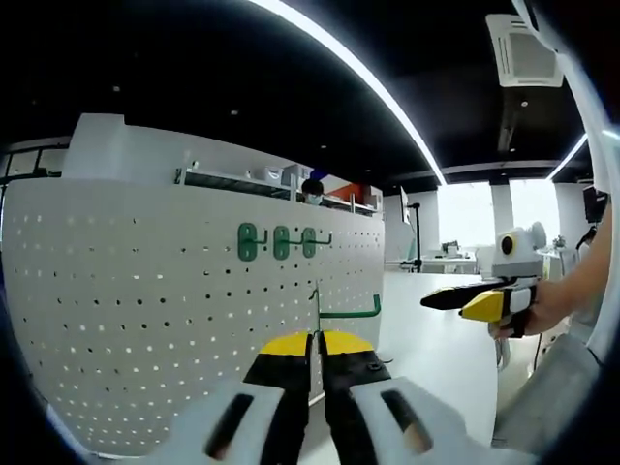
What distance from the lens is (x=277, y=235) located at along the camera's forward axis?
0.264m

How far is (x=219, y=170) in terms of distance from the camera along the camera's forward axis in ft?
8.296

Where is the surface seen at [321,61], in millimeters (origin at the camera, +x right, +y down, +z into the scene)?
(87, -1822, 1552)

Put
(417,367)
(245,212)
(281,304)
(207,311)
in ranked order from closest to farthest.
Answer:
(207,311) < (245,212) < (281,304) < (417,367)

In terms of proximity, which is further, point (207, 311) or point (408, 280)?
point (408, 280)

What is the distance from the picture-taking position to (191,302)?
0.179 meters

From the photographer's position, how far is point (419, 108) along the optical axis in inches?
90.33

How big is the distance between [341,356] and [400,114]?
278.2cm

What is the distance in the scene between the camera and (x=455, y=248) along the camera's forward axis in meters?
3.278

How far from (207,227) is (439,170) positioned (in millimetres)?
4839

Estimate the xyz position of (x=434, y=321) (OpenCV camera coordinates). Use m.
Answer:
(0.481, 0.333, 0.658)

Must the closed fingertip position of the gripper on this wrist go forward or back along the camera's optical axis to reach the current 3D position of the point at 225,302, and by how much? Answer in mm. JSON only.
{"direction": "forward", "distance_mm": 84}

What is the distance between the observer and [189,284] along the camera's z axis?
0.589 feet

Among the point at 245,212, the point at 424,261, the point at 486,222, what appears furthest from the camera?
the point at 486,222

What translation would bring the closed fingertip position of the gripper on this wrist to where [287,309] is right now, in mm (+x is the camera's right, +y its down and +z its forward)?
(-33, 51, 149)

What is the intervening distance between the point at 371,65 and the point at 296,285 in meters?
2.515

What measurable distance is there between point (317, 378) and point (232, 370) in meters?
0.184

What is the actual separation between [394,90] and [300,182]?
6.369 feet

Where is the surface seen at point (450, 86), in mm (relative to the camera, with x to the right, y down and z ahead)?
(1827, -1985, 1679)

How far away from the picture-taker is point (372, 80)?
5.039ft

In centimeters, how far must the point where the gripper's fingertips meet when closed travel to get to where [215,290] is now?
12.8

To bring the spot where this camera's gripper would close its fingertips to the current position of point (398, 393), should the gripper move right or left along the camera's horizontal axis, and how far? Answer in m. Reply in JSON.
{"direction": "right", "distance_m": 0.030}

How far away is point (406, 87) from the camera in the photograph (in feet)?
6.292

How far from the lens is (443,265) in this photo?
328.9 cm

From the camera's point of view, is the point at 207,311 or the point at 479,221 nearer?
the point at 207,311

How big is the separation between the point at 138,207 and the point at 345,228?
325mm
